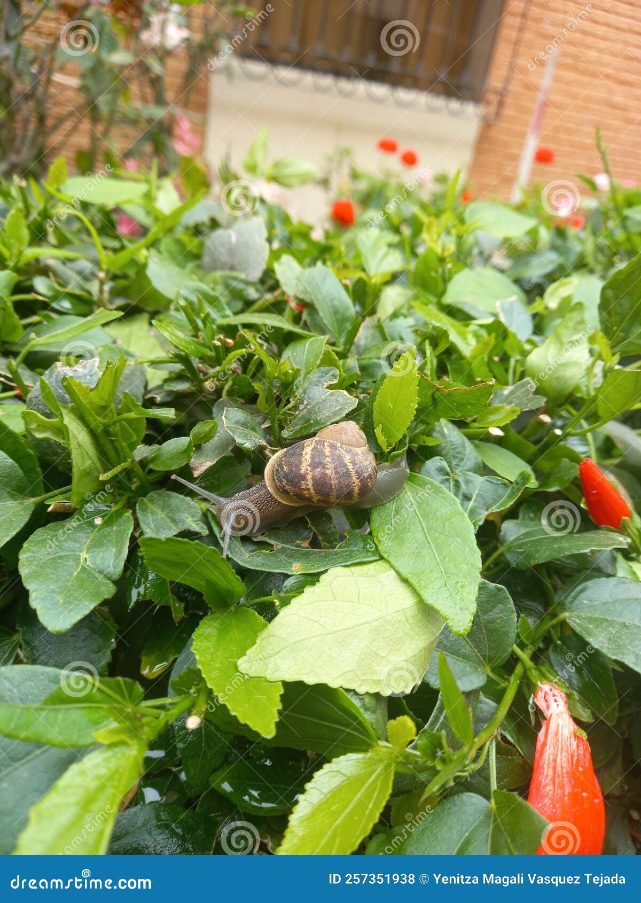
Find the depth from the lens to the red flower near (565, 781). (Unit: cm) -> 20.2 centimeters.
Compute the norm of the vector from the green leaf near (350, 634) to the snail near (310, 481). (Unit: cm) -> 4.2 centimeters.
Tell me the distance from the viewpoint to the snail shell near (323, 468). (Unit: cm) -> 21.6 centimeters.
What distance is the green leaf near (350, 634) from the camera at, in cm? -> 20.5 centimeters.
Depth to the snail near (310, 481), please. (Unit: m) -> 0.217 meters.
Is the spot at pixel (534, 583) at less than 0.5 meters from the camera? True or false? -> True.
